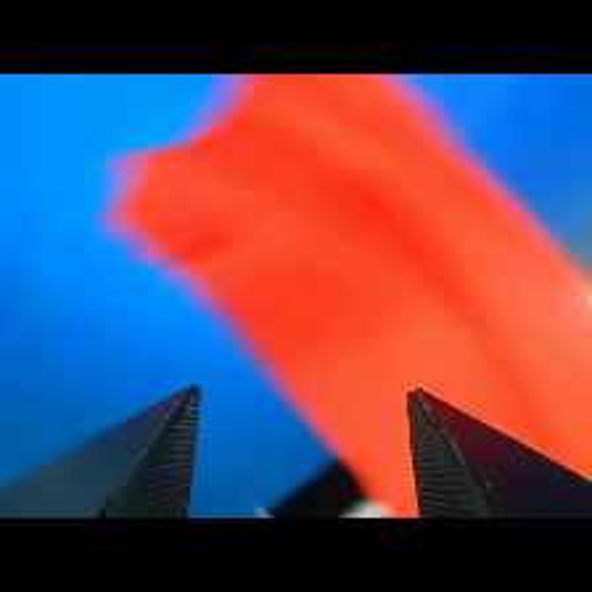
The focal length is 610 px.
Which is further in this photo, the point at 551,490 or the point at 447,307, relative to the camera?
the point at 447,307

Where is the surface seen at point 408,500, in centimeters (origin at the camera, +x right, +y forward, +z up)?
(9.1, 36.4, -10.3)

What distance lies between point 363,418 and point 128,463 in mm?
253

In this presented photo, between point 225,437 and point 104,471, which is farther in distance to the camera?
point 225,437

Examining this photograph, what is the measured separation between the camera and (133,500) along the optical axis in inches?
5.15

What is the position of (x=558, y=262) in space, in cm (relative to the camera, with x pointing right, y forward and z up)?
(16.7, 33.6, 3.6)

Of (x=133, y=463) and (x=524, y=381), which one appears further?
(x=524, y=381)

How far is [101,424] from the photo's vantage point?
0.39 metres

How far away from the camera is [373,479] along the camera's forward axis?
1.202 feet

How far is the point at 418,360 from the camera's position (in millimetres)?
353

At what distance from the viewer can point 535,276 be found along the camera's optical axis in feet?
1.11

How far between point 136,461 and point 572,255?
0.964 ft

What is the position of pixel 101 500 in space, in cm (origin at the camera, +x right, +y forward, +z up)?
(-3.0, 11.8, -3.4)

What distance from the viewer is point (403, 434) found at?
0.36m

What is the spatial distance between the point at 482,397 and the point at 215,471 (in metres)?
0.17

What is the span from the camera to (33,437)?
38.9 centimetres

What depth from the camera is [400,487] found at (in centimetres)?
36.4

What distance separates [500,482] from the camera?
0.404ft

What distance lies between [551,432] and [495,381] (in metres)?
0.04

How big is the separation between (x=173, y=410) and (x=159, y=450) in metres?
0.01

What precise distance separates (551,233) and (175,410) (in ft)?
0.88
